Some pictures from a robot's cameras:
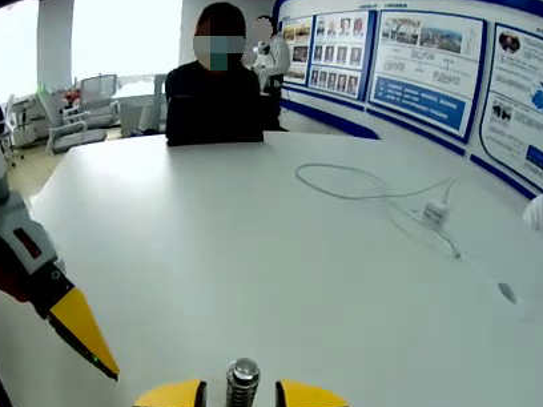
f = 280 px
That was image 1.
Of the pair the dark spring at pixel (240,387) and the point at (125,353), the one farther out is the point at (125,353).
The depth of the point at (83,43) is 3.03 m.
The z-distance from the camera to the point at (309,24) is 3.31 m.
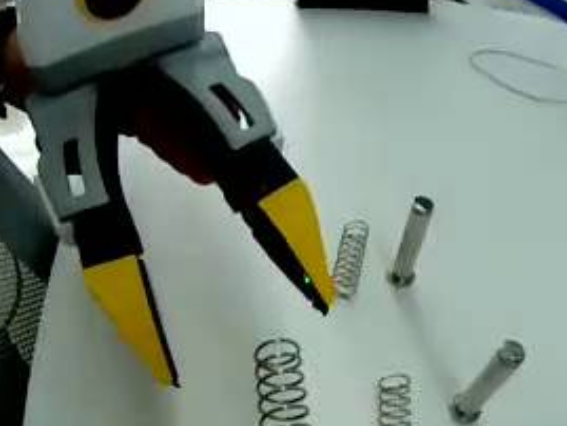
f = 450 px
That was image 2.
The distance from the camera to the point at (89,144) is 0.16 m.
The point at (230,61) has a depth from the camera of 0.19 m.
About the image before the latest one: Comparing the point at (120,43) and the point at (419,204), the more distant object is the point at (120,43).
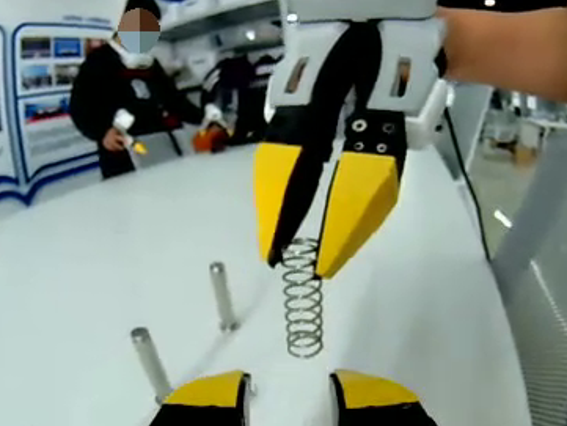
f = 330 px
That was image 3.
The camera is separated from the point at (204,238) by 0.47 m.
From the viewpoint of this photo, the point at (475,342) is 0.20 m away.
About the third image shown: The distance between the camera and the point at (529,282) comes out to 0.25 m.
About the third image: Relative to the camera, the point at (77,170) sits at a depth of 2.16 m.
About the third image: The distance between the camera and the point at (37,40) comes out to 1.62 m.
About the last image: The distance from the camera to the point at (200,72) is 2.45 m.
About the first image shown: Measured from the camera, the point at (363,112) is 2.77 m away.
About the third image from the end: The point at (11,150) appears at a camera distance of 2.78 m.
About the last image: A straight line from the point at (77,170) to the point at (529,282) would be 2.64 m long.
